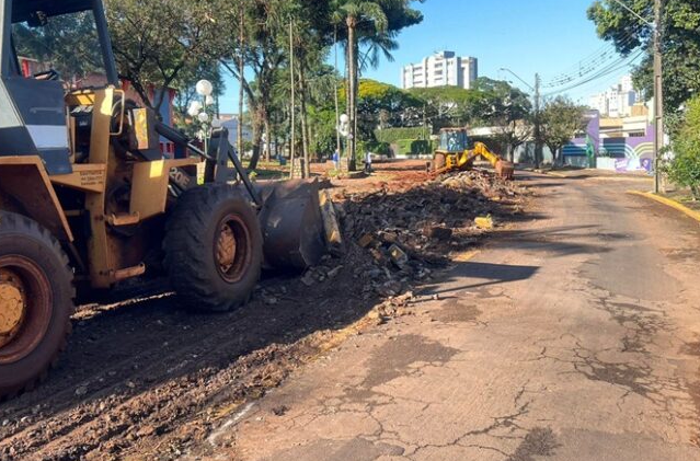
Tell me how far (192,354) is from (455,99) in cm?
7366

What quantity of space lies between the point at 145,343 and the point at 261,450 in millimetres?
2324

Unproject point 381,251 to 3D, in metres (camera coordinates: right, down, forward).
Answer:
(0.44, 0.29, 9.47)

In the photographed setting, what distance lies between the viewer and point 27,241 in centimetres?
449

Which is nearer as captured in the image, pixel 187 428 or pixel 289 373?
pixel 187 428

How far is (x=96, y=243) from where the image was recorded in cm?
573

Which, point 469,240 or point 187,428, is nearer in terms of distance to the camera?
point 187,428

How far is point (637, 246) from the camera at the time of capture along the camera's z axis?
12.6 meters

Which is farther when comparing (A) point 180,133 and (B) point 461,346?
(A) point 180,133

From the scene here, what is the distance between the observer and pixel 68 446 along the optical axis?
3.93 meters

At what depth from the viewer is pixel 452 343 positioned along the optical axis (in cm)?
627

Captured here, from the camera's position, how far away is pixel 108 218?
585 centimetres

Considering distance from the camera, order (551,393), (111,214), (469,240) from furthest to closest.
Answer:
(469,240), (111,214), (551,393)

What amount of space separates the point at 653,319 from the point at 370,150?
54013 mm

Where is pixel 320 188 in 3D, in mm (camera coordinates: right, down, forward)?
(-401, -564, 9148)

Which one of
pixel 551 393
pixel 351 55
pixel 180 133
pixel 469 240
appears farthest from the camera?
pixel 351 55

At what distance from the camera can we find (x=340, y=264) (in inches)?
345

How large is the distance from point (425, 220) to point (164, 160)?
9.44 metres

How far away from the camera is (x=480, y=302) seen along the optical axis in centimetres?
791

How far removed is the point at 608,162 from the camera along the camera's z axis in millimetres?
55862

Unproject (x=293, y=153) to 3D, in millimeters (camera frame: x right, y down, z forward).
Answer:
(-2477, -3334, 29305)

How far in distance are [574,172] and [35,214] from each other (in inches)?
1855

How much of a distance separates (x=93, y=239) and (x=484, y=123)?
6114cm
